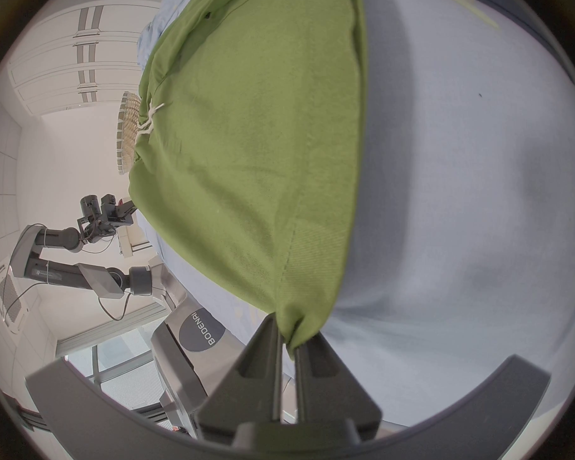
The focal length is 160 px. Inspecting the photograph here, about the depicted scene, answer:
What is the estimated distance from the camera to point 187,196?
0.138 m

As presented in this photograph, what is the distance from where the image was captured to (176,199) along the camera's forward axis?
0.500 ft

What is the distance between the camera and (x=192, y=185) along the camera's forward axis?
0.128 meters

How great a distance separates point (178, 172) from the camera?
0.453 feet

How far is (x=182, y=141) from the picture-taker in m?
0.128

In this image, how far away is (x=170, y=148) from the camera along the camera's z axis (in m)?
0.143
